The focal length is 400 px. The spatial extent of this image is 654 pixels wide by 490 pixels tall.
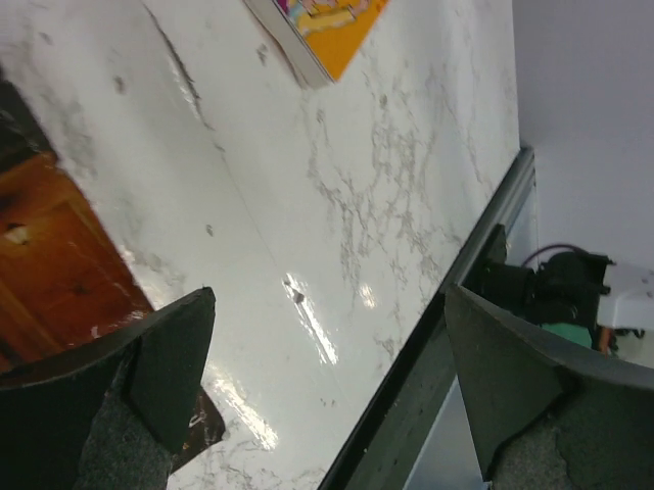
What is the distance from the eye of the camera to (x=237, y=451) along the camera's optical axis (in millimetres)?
249

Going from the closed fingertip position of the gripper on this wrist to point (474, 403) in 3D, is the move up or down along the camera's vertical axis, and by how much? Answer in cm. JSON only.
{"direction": "down", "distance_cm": 2.8}

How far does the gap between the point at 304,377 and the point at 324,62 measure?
0.21m

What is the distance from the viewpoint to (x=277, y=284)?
257 millimetres

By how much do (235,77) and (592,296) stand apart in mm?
437

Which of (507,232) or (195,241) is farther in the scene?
(507,232)

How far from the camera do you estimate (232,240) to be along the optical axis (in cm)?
22.5

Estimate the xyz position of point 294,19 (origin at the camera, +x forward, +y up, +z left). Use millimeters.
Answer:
(209, 120, 20)

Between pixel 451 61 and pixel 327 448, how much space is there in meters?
0.39

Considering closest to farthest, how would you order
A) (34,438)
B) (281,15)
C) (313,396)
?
(34,438) < (281,15) < (313,396)

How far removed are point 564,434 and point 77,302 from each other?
174mm

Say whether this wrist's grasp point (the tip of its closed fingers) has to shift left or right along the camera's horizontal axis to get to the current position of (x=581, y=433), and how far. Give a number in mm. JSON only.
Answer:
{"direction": "right", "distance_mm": 44}

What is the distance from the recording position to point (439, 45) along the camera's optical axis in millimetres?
386

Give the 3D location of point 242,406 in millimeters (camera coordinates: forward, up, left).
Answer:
(248, -100, 56)

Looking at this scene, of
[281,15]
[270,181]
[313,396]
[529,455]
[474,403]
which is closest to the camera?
[529,455]

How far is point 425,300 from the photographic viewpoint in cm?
44.1

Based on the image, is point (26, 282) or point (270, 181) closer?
point (26, 282)

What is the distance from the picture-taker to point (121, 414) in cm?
8.5

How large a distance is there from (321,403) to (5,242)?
23.8 cm

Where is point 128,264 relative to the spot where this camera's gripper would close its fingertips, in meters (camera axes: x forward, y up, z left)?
(0.032, 0.010, 0.092)

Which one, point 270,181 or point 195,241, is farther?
point 270,181

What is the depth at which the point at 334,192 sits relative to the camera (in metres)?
0.29

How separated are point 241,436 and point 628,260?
0.81m

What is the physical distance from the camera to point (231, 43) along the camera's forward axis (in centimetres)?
20.7

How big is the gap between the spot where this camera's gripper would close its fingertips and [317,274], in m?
0.14

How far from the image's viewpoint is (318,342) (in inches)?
11.76

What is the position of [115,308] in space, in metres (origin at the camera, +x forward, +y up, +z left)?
(0.177, -0.028, 0.096)
